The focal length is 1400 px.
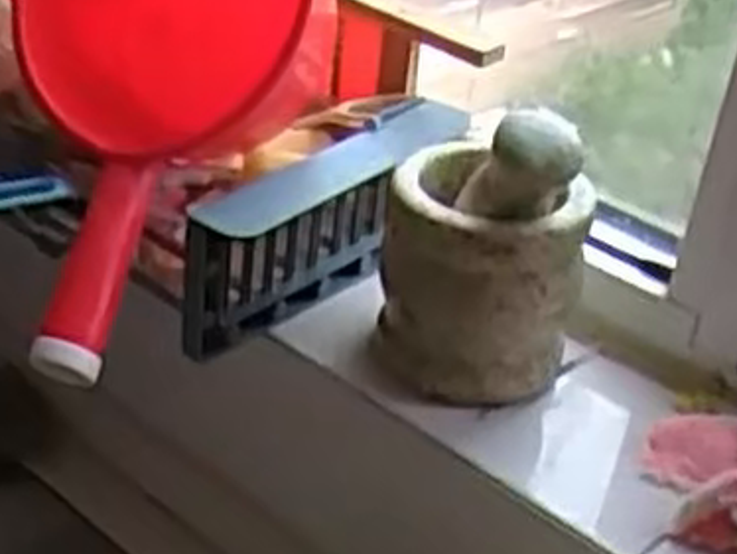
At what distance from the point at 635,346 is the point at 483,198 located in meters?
0.158

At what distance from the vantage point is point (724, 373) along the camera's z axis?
779 millimetres

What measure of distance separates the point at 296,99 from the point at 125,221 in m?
0.153

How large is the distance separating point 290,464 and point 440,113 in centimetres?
21.8

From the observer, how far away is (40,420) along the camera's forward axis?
0.934 m

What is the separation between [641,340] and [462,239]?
0.516 feet

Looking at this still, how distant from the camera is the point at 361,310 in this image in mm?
824

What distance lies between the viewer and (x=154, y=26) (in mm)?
840

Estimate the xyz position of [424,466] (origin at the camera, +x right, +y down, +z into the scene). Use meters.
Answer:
(0.029, 0.099, 0.735)

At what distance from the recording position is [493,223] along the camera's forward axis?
69.2 centimetres

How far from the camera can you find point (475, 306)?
706 mm

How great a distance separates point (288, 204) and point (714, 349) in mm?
243

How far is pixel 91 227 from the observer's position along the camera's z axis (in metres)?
0.703

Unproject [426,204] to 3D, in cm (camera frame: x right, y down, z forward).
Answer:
(2.8, -3.6, 71.1)

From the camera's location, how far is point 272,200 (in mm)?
726

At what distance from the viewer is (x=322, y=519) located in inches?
31.50

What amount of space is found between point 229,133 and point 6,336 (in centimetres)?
25.6

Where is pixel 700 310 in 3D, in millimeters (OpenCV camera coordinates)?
(175, 19, 775)
